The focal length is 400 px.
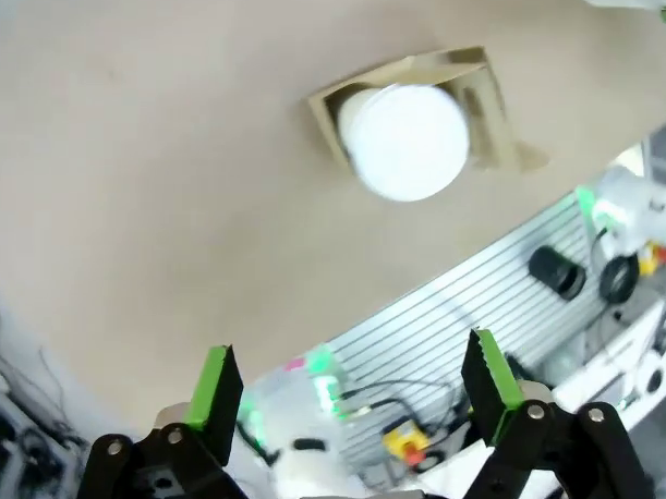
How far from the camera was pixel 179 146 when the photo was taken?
40.6cm

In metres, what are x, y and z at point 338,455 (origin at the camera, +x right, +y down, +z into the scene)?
(0.009, 0.330, 0.573)

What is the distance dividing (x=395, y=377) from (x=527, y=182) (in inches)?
18.46

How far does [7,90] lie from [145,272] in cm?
29.7

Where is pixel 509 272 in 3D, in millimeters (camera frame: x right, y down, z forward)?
(353, 47, 737)

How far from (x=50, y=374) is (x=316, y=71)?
148.3cm

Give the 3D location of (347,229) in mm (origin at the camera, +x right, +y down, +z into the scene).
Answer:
(17, -25, 483)

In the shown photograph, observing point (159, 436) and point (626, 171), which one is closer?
point (159, 436)

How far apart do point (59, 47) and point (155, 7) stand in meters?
0.123

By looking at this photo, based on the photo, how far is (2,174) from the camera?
0.362 metres

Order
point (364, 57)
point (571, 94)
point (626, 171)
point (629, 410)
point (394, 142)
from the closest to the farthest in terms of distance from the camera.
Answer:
point (394, 142) < point (364, 57) < point (571, 94) < point (626, 171) < point (629, 410)

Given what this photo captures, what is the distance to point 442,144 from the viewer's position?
0.282m

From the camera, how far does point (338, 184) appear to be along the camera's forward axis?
18.11 inches

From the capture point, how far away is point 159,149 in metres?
0.402

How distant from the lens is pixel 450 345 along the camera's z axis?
2.542 feet

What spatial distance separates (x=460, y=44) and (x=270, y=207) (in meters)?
0.306

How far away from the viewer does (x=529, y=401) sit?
0.090 meters

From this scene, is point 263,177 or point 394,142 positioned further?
point 263,177

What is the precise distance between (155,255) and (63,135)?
185 mm

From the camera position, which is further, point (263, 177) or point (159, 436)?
point (263, 177)

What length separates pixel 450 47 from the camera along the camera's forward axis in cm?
42.0

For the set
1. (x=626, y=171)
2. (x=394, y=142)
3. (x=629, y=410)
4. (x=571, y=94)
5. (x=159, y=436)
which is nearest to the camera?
(x=159, y=436)

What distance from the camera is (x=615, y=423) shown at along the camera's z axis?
0.249 feet
